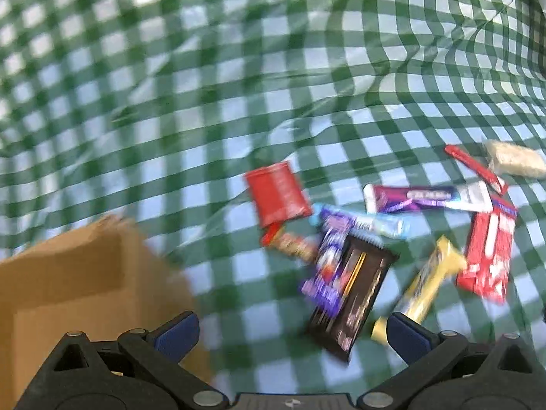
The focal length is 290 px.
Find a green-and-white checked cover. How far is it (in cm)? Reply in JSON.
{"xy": [140, 101], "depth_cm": 29.4}
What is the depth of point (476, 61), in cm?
36.9
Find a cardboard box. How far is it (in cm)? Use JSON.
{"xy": [94, 280], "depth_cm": 22.1}
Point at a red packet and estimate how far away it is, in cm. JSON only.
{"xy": [280, 199], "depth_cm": 30.2}
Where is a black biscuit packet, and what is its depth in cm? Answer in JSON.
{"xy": [368, 262], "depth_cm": 26.3}
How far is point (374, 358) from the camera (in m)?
0.236
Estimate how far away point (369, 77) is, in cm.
33.8
